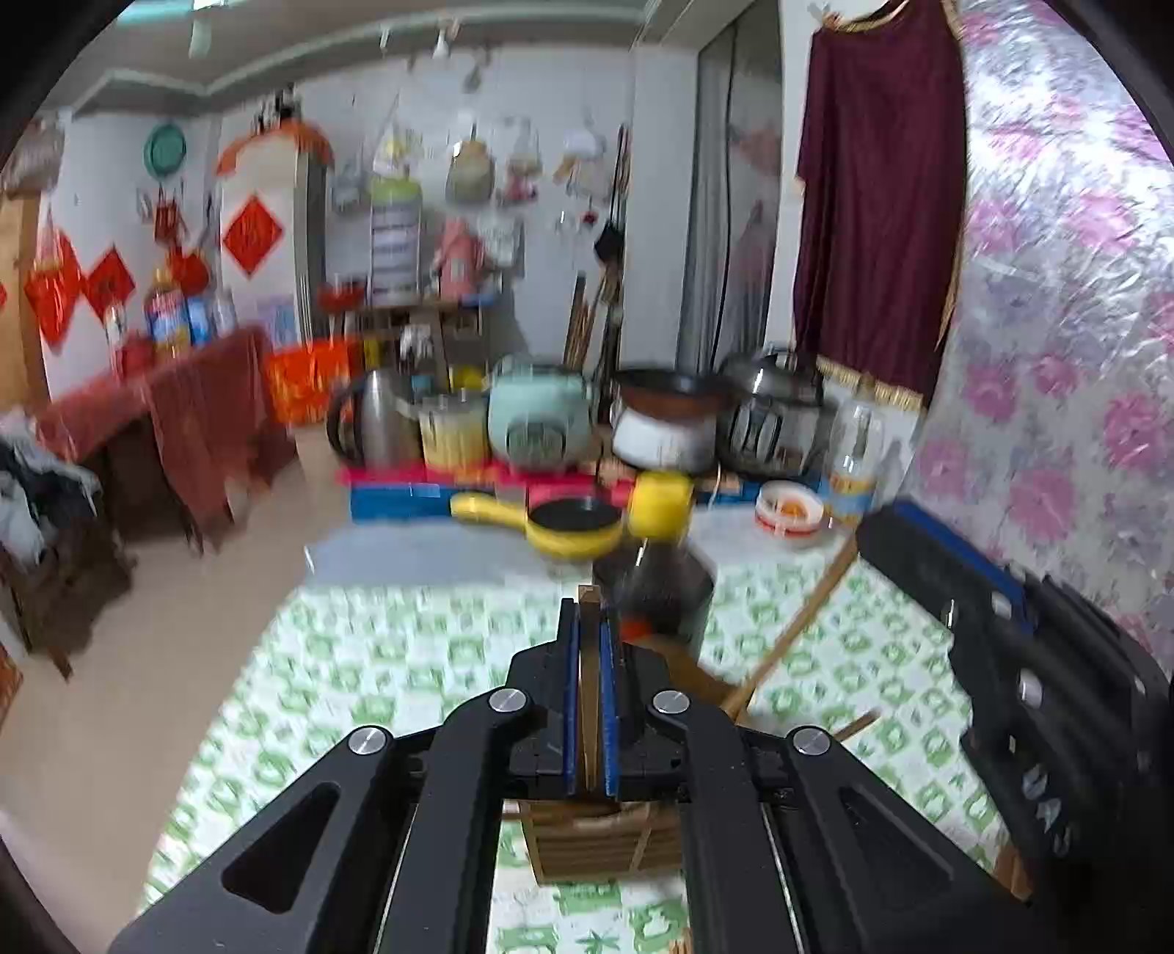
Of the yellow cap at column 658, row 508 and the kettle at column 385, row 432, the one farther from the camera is the kettle.
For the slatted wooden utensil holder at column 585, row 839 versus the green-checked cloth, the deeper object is the green-checked cloth.
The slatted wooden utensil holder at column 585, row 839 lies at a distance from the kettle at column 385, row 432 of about 887mm.
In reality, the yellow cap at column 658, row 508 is 34mm wide.
